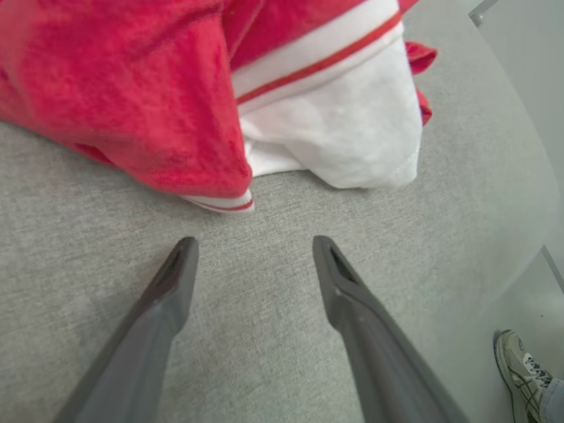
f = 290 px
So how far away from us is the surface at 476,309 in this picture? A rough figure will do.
8 in
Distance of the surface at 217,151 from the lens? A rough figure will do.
3 in
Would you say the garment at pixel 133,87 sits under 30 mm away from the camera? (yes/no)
no
